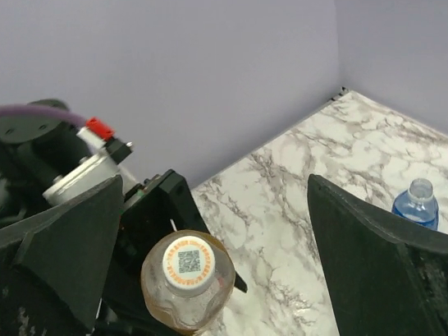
Which way should the blue-labelled bottle near 416,204 slide to get closer to the centre of the photo, right or left? Answer: left
Would pushing the white cap near 188,261 to the left, as seen from the camera, move it toward the blue-labelled bottle near 416,204? Answer: no
